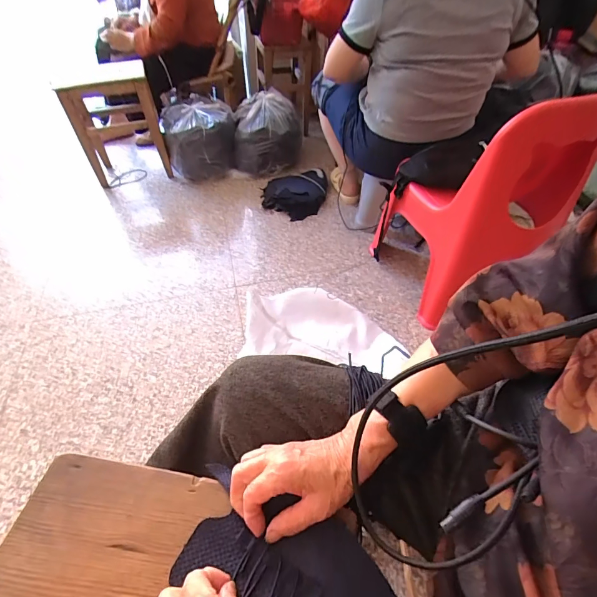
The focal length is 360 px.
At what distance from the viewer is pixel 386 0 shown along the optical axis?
2.961 feet

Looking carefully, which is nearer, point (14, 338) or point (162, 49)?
point (14, 338)

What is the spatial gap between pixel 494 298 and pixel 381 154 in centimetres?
91.1

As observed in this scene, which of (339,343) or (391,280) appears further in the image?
(391,280)

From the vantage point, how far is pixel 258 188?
157.8 cm

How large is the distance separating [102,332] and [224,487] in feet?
2.698

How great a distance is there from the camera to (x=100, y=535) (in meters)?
0.345

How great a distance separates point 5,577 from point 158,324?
0.760 m

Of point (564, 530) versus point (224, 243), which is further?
point (224, 243)

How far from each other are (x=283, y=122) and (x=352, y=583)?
64.32 inches

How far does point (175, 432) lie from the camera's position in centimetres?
51.8

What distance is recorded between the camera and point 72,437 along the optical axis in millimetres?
820

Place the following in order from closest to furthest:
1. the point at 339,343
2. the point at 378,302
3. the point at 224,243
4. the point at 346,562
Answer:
the point at 346,562
the point at 339,343
the point at 378,302
the point at 224,243

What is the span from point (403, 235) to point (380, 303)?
0.353 metres

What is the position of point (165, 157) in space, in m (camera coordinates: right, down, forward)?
(-0.596, -0.633, 1.615)

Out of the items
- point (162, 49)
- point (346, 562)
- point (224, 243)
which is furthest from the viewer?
point (162, 49)

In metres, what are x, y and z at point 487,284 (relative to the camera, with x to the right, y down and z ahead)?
(0.184, -0.014, 0.351)

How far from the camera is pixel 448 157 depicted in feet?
3.187

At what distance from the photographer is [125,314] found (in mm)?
1075

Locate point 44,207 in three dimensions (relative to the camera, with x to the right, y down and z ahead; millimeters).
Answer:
(-1085, -388, 1535)

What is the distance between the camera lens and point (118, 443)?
0.813 m

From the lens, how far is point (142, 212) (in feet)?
4.832

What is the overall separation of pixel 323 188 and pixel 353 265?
0.461 metres
